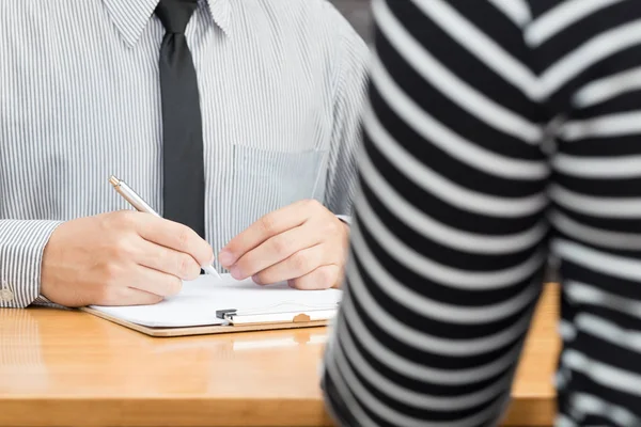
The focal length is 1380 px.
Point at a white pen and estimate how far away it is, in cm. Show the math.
Position in the image: (144, 208)
Endpoints: (110, 176), (220, 278)
Size in the image = sqrt((220 - 110)^2 + (278 - 176)^2) = 150 px
Actual size ≈ 12.7 cm
Depth = focal length * actual size / size in the image = 1380 * 12.7 / 150 = 116.8 cm
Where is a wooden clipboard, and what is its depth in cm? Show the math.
Position in the image: (207, 329)
Endpoints: (81, 310), (325, 325)
Size in the image = sqrt((325 - 81)^2 + (325 - 310)^2) = 244 px
Actual size ≈ 18.4 cm
Depth = focal length * actual size / size in the image = 1380 * 18.4 / 244 = 104.1 cm
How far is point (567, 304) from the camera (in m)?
0.726
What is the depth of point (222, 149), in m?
1.449
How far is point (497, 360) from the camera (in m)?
0.741
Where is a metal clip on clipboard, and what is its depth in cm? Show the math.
Position in the image: (276, 315)
Endpoints: (216, 316), (335, 313)
Size in the image = sqrt((335 - 216)^2 + (316 - 313)^2) = 119 px
Actual size ≈ 9.2 cm
Depth = focal length * actual size / size in the image = 1380 * 9.2 / 119 = 106.7 cm
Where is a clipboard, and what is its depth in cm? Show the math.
Position in the image: (228, 310)
Endpoints: (82, 310), (339, 301)
Size in the image = sqrt((339 - 82)^2 + (310 - 301)^2) = 257 px
Actual size ≈ 20.1 cm
Depth = focal length * actual size / size in the image = 1380 * 20.1 / 257 = 107.9 cm
